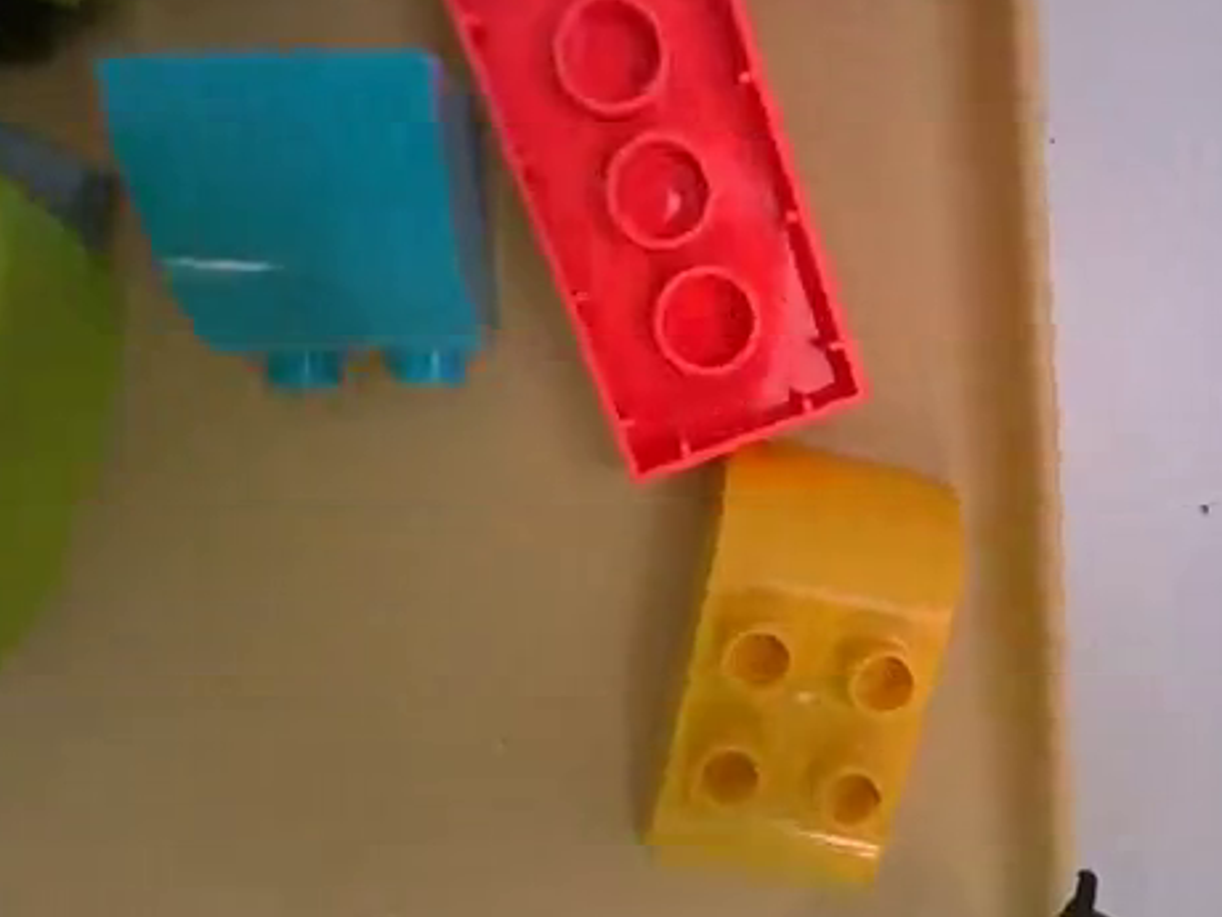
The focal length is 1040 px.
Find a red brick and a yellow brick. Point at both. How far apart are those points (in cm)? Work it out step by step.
Red brick: pixel (649, 192), depth ≈ 12.2 cm
Yellow brick: pixel (800, 671), depth ≈ 13.2 cm
Difference across the image ≈ 6.0 cm
Depth difference = 13.2 - 12.2 = 1.0 cm
Total distance = √(difference across the image² + depth difference²) = √(6.0² + 1.0²) = 6.1 cm
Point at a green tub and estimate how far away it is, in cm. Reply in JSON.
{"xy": [1, 485], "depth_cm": 10.8}
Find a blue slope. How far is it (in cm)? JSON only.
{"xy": [293, 192], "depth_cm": 10.5}
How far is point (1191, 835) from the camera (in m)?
0.168
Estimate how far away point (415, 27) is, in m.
0.126
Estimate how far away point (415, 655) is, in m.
0.150
